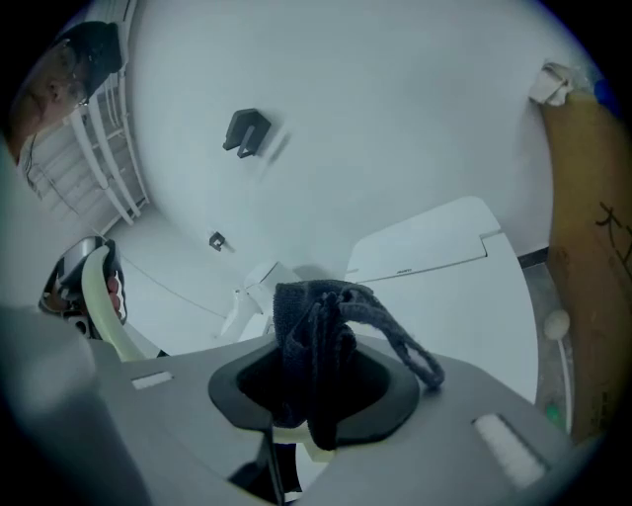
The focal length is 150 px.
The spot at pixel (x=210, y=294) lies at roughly 182.3 cm from the camera.
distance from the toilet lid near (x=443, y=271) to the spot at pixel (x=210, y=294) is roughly 241.5 cm
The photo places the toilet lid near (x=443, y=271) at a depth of 22.9 cm.
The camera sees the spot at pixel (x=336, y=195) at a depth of 54.8 cm.
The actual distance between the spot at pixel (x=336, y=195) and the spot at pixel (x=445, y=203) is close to 38.9 cm.
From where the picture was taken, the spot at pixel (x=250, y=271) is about 162.3 cm away.
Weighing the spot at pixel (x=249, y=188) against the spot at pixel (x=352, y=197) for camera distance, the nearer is the spot at pixel (x=352, y=197).
